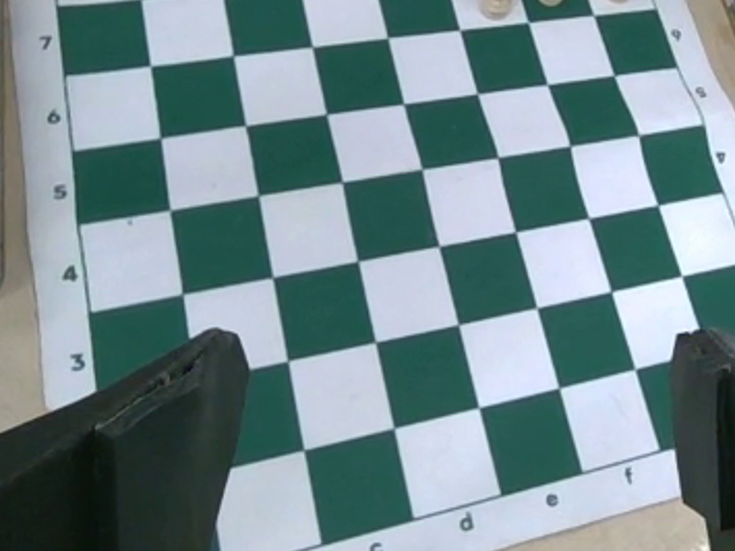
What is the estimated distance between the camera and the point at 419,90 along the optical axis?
1.395ft

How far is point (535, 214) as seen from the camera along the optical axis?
410 millimetres

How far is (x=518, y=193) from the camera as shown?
413mm

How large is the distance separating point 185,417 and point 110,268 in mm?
275

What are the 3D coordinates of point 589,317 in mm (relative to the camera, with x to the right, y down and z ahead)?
(101, 19, 397)

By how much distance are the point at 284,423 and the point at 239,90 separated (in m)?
0.15

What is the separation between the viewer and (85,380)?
1.231ft

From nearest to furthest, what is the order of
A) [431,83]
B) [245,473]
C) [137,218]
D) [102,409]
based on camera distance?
[102,409], [245,473], [137,218], [431,83]

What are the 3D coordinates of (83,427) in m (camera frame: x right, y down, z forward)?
(-0.030, 0.016, 0.105)

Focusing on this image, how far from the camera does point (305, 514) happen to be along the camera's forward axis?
0.36 meters

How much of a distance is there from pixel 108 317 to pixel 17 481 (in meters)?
0.30

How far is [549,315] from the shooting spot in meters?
0.40

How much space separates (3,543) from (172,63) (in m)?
0.36

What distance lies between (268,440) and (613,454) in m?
0.14

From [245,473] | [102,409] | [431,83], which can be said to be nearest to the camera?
[102,409]

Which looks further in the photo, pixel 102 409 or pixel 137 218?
pixel 137 218

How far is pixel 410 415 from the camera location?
1.243 feet

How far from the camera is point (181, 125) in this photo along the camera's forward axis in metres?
0.41

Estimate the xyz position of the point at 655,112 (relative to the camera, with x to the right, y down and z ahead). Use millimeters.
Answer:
(146, -82, 430)

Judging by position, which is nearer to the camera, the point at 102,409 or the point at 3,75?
the point at 102,409

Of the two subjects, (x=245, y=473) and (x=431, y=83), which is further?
(x=431, y=83)

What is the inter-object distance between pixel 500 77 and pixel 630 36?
79mm

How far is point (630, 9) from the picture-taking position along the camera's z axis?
0.45 meters
